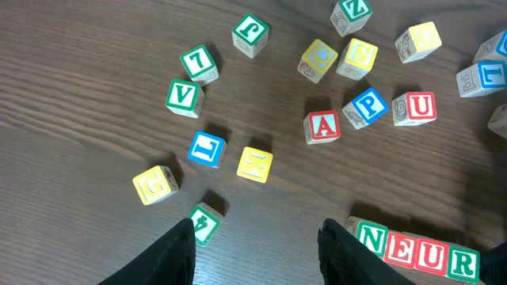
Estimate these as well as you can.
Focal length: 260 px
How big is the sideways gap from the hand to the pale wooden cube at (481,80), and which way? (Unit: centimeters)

24.1 to the right

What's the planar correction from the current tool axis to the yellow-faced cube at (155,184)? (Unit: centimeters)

9.8 to the left; 7.7 down

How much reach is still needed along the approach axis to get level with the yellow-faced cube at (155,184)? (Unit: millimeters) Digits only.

138

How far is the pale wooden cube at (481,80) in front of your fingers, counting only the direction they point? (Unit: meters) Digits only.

0.204

